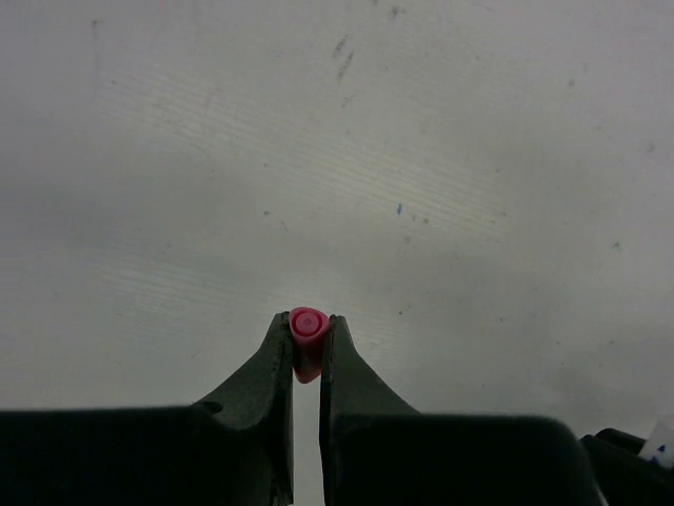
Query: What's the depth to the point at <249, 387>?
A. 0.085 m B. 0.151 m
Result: A
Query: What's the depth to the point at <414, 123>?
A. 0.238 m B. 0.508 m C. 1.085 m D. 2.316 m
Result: A
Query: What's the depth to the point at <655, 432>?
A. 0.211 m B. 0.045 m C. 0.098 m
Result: A
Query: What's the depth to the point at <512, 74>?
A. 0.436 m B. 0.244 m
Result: B
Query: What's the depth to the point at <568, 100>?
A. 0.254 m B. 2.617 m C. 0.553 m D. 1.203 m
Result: A
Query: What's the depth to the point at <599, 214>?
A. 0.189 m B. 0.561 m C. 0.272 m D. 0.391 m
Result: C
